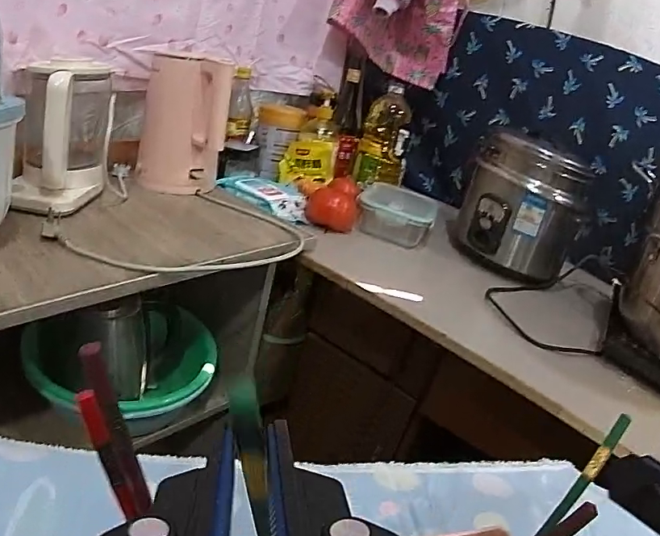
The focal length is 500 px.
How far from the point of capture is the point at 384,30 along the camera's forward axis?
1.14 metres

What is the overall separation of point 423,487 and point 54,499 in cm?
32.8

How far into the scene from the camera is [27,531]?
26.9 cm

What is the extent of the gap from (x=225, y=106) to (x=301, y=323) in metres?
0.45

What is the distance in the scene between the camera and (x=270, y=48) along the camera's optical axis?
109.6cm

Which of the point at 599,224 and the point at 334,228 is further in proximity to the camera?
the point at 599,224

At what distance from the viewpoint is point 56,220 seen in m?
0.58

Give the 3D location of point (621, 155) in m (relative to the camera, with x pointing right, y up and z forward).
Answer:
(0.670, 0.261, 0.971)

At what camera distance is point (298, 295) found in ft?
3.14

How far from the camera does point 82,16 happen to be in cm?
68.5

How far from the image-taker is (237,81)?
102.2 cm

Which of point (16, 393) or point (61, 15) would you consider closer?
point (61, 15)

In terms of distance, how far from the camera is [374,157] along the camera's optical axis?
108.4cm

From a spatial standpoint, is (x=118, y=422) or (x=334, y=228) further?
(x=334, y=228)

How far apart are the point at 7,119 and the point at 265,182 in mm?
568

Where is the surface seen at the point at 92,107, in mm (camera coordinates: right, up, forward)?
(-350, 251, 664)

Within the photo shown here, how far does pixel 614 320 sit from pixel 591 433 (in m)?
0.30
